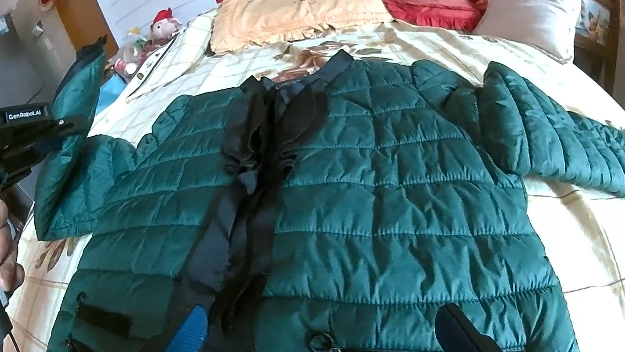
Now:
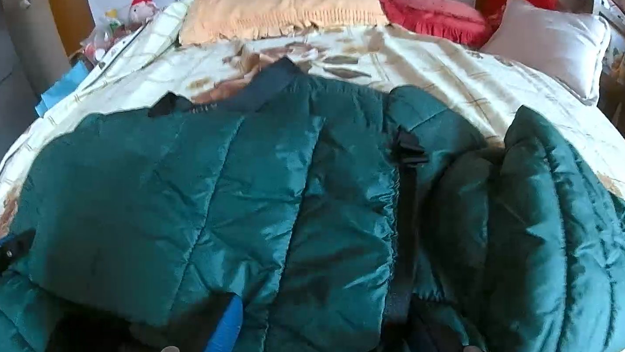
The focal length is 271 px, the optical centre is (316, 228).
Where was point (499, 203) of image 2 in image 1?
[479, 99]
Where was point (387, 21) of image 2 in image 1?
[392, 18]
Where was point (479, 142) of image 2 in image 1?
[468, 84]
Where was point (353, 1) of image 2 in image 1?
[361, 3]
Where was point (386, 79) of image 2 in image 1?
[404, 61]
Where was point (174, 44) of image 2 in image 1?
[207, 53]
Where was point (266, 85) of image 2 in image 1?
[335, 64]
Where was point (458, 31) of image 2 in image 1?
[452, 19]
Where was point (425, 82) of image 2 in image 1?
[432, 59]
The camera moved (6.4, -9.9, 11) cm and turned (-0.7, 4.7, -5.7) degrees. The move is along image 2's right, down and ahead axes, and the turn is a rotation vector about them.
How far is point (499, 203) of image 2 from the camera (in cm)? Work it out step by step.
Match in image 1: (479, 99)
Lens distortion: too large to triangulate
Estimated depth ≈ 10.6 cm
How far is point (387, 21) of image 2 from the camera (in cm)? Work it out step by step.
Match in image 1: (392, 18)
Lens distortion: too large to triangulate
Estimated depth ≈ 58.8 cm
